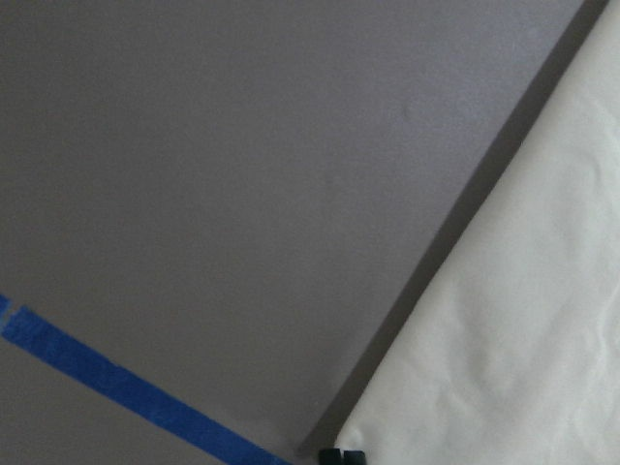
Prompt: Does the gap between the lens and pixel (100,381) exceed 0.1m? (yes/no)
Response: Yes.

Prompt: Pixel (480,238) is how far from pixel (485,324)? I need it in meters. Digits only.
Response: 0.036

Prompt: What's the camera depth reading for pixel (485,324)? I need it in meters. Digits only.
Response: 0.186

